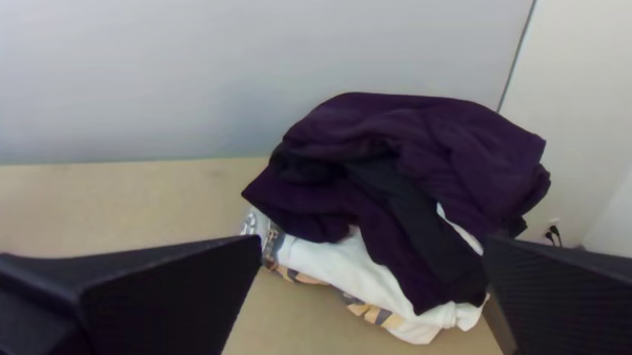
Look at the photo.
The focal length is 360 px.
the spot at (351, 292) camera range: 35.1 centimetres.
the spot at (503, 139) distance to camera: 32.3 centimetres.
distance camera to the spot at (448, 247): 29.7 centimetres.
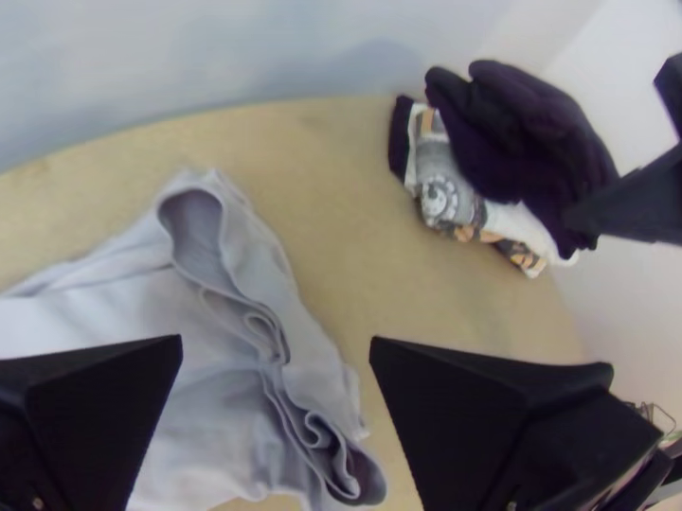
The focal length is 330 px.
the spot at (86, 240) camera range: 19.3 centimetres.
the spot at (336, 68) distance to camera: 43.9 centimetres.
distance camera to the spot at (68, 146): 23.6 centimetres.
